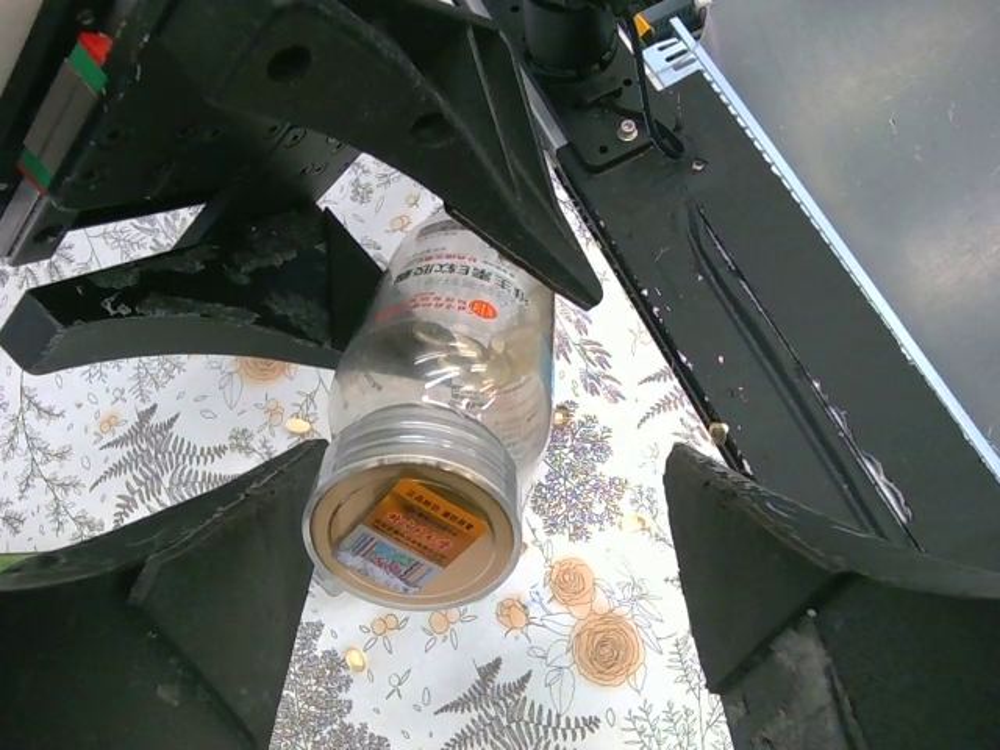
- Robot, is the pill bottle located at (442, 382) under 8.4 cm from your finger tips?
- Yep
